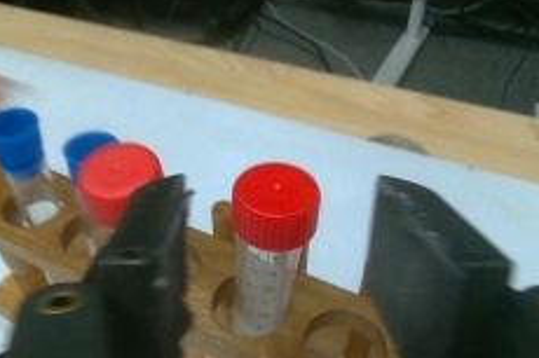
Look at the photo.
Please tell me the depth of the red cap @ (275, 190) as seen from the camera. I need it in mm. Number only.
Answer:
118
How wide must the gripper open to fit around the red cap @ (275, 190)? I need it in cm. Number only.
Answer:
1.9
